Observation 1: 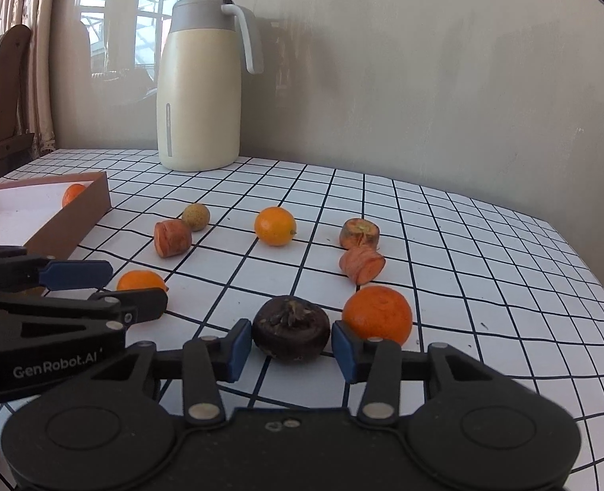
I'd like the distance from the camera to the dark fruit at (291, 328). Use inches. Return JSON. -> {"result_in": 5.4}
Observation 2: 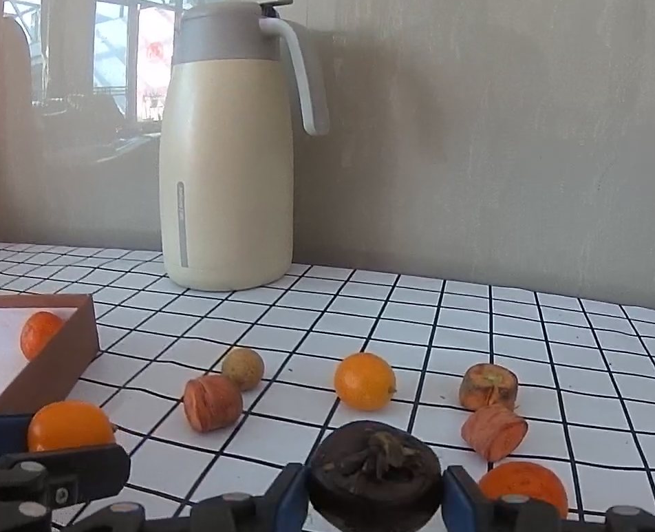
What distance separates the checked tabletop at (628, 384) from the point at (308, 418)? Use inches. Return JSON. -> {"result_in": 9.2}
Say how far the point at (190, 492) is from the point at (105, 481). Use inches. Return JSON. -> {"result_in": 3.3}
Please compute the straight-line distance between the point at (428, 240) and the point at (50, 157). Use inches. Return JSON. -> {"result_in": 21.4}
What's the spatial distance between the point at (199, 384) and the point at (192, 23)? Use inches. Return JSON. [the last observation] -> {"result_in": 13.0}
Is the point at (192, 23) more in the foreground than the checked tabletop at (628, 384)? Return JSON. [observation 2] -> {"result": false}
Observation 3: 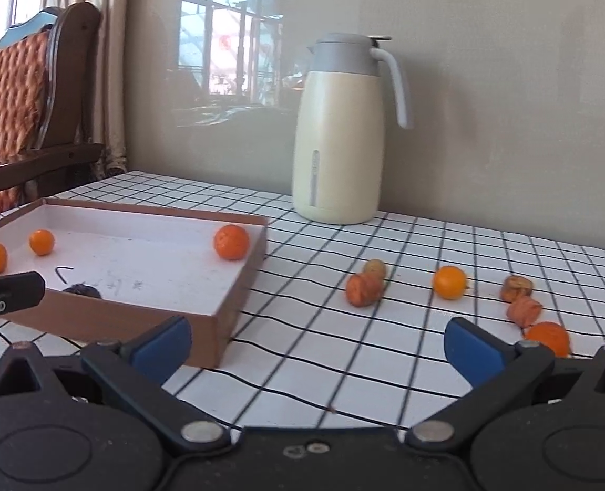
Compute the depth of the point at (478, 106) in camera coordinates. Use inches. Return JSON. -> {"result_in": 21.4}
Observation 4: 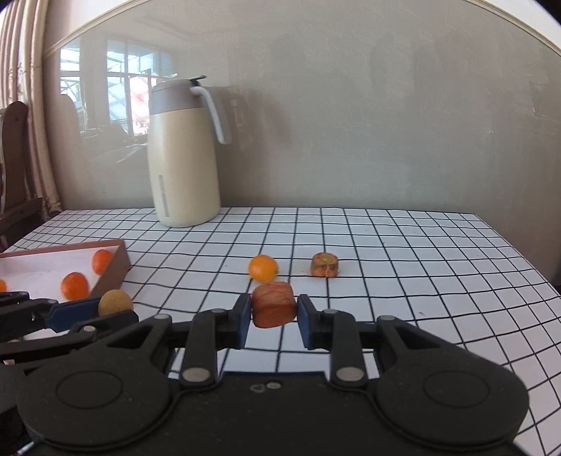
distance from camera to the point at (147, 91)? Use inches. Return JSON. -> {"result_in": 19.2}
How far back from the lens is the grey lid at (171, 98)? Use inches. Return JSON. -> {"result_in": 14.8}
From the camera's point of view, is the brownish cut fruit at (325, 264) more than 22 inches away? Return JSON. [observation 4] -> {"result": false}
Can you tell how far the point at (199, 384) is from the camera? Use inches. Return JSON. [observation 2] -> {"result_in": 10.6}
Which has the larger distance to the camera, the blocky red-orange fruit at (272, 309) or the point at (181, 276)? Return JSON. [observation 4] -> {"result": "point at (181, 276)"}
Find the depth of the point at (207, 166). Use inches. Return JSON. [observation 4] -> {"result_in": 17.7}
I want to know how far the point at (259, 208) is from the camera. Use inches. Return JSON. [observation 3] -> {"result_in": 24.1}
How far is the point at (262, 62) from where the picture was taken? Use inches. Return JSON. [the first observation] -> {"result_in": 13.6}
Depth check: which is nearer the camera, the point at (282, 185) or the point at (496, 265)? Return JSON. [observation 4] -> {"result": "point at (496, 265)"}
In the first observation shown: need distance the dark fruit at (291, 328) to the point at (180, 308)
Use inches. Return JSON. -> {"result_in": 3.5}
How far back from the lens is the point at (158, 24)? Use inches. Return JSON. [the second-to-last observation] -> {"result_in": 28.4}
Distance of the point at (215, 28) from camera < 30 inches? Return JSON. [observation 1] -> {"result": true}
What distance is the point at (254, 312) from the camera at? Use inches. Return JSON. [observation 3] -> {"result_in": 13.4}
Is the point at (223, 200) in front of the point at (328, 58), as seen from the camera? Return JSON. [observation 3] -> {"result": false}
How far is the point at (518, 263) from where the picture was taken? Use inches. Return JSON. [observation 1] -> {"result_in": 11.0}
